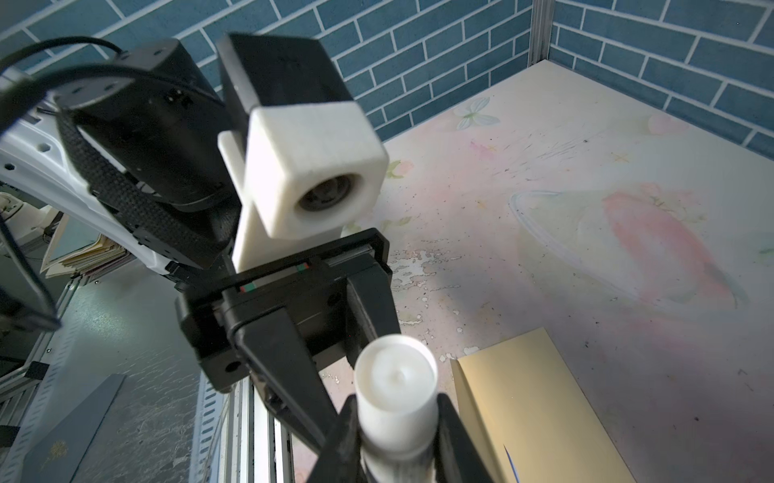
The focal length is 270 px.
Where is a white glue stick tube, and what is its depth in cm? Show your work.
Position in the image: (396, 368)
Edge pixels: (357, 409), (437, 408)
Apparent size = √((437 - 357)² + (409 - 408)²) = 80 px
True size ≈ 2.1 cm
Depth = focal length × true size / apparent size = 270 × 2.1 / 80 = 7.1 cm
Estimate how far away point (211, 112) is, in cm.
13.9
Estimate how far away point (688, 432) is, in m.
0.248
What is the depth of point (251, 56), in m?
0.068
